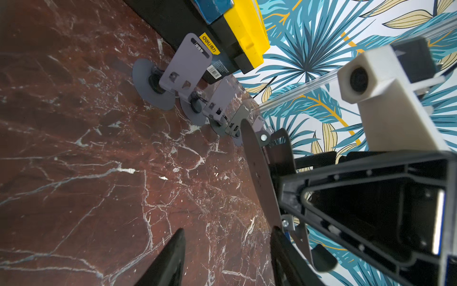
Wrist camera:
In the pointing direction, the distance still to close between the jaws and the yellow label at (216, 52) is 0.343 m.
The yellow label at (216, 52) lies to the gripper's left.
The tool-frame vertical offset from the gripper line to the yellow label at (216, 52) comes out to 0.095 m up.
